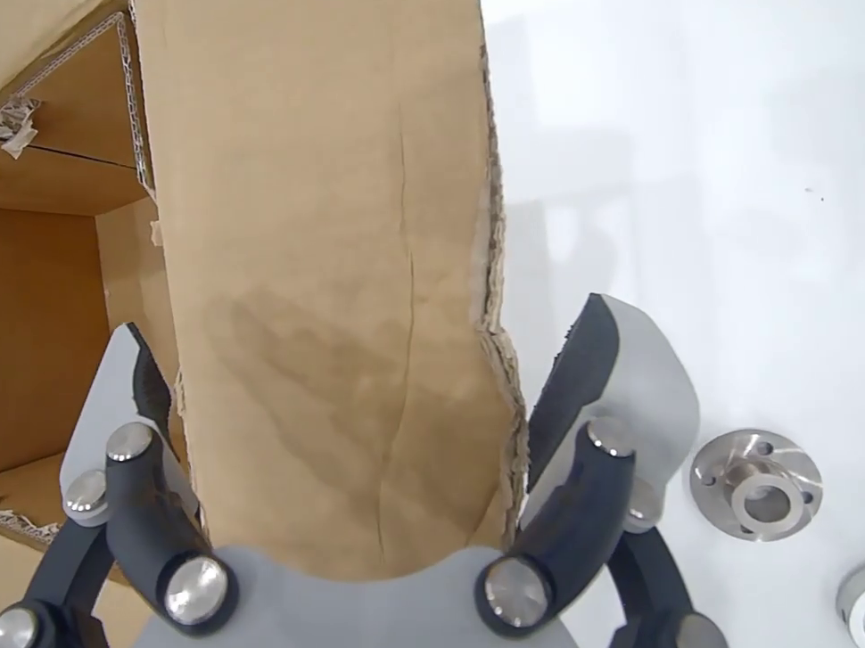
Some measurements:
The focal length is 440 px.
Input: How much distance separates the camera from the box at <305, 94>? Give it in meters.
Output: The camera is 0.13 m from the box at <305, 94>.
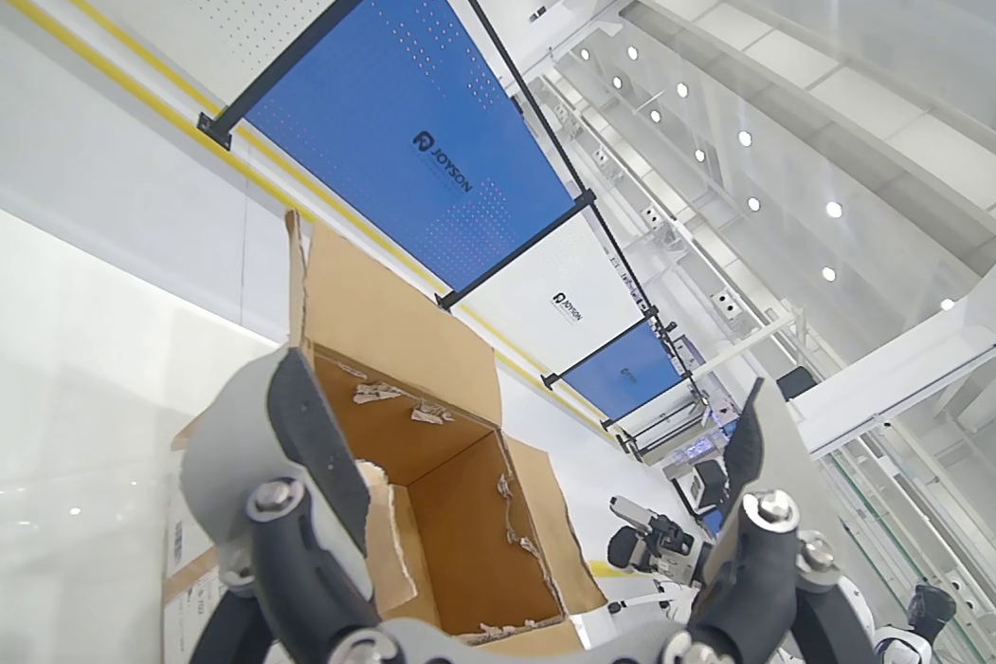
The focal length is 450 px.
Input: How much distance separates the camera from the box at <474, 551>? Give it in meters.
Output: The camera is 0.55 m from the box at <474, 551>.
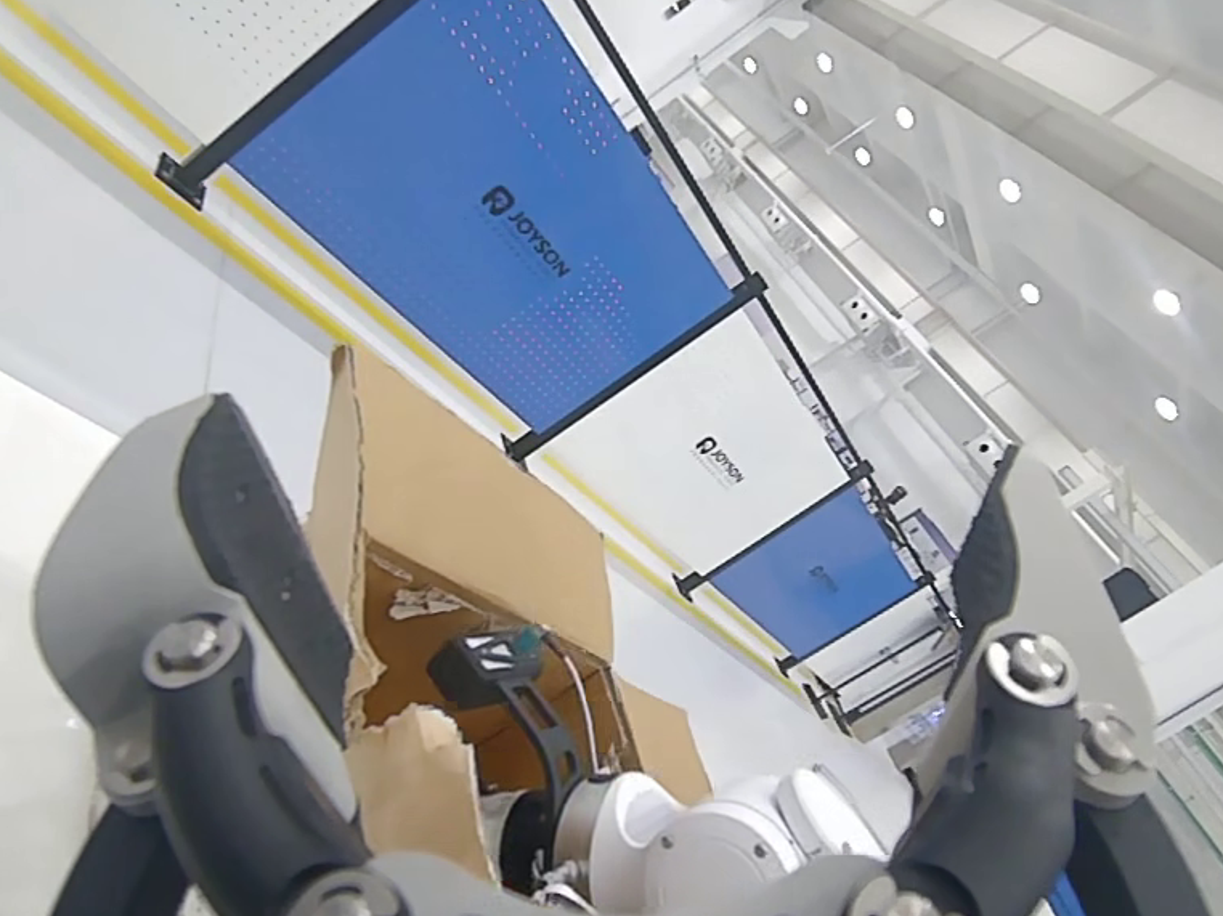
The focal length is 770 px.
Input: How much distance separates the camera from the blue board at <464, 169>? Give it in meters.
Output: The camera is 2.23 m from the blue board at <464, 169>.
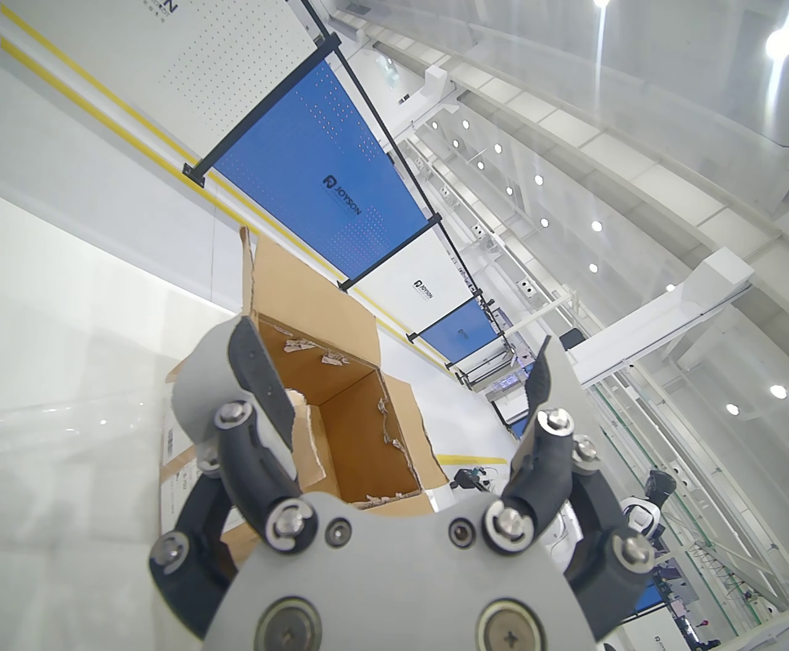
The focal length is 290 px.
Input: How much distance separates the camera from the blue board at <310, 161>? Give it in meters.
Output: The camera is 1.97 m from the blue board at <310, 161>.
